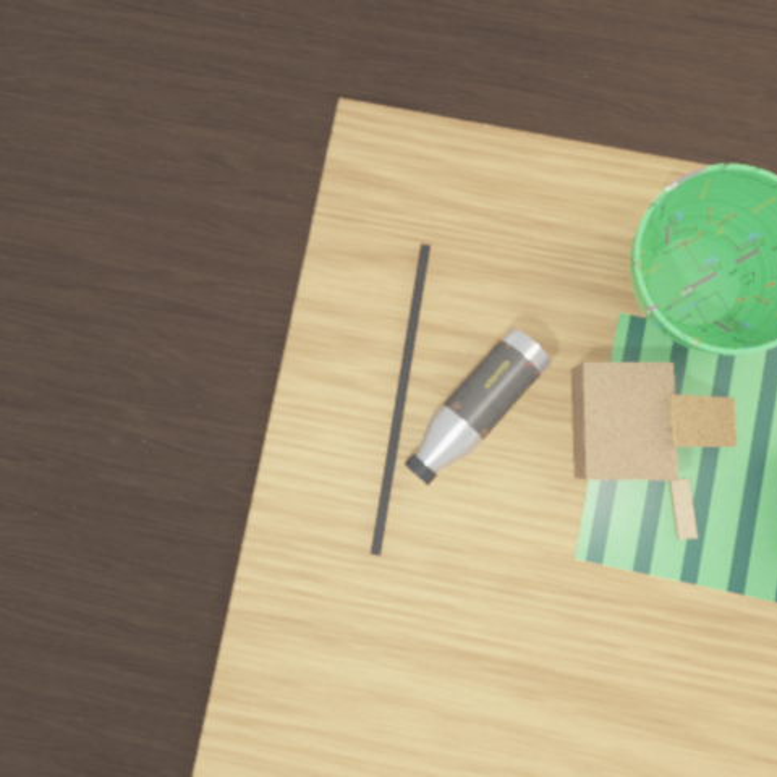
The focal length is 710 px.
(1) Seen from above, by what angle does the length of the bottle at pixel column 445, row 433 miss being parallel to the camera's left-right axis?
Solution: 48 deg
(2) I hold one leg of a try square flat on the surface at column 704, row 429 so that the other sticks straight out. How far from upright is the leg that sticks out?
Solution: 34 deg
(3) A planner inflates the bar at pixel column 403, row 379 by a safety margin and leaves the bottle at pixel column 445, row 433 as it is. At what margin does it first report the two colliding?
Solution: 1.4cm
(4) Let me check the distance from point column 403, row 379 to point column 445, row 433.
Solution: 7.5cm
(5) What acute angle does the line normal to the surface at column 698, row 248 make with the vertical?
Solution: 0 deg
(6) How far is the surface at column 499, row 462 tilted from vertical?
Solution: 90 deg
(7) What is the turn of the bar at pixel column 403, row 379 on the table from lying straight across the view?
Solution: 81 deg
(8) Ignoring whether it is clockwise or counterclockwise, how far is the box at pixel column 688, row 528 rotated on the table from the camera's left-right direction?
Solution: 84 deg
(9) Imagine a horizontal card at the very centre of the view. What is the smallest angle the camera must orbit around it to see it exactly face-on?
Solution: 5 deg
